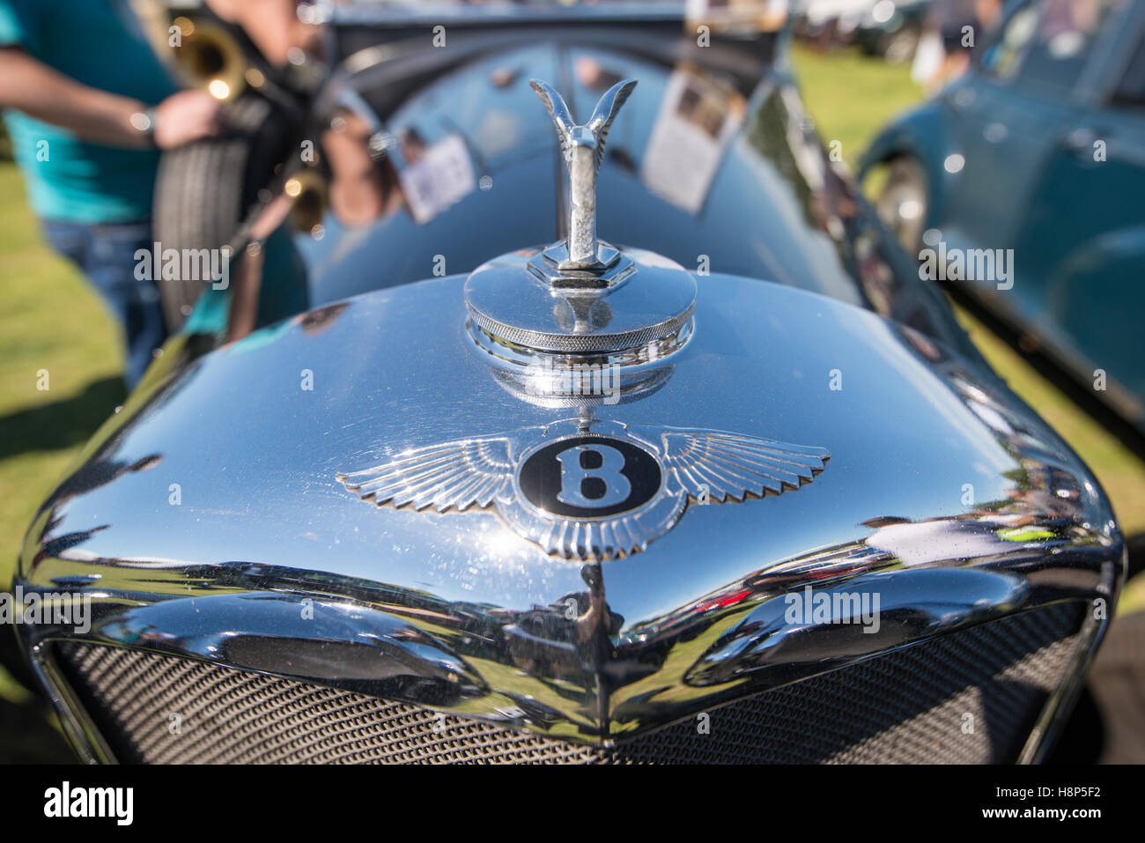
true length of the knurled chrome cap: 84 millimetres
the knurled chrome cap range from camera: 440 millimetres
d(the radiator grille seen at (737, 735), the knurled chrome cap seen at (582, 305)): 167 millimetres
